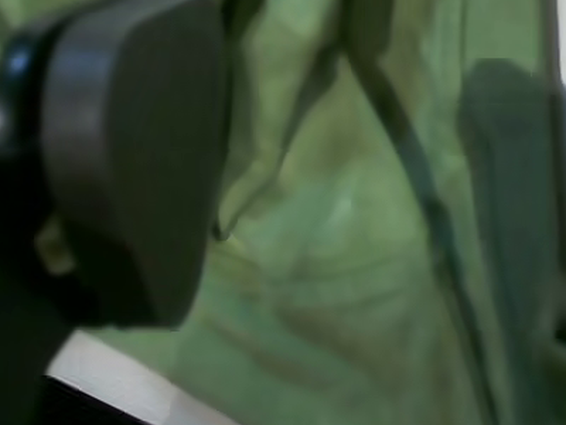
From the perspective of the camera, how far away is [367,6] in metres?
0.179

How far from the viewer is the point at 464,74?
16.3 cm

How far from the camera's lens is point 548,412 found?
0.174m

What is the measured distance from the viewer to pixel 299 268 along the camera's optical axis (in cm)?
22.1

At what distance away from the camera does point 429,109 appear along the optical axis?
0.572 ft

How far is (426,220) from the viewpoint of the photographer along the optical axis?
18.3 cm

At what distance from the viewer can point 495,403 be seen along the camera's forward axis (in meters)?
0.183

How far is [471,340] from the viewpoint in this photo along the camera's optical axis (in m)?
0.183

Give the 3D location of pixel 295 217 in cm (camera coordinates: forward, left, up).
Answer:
(21.7, -0.4, -0.1)

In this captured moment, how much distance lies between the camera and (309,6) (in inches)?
7.18
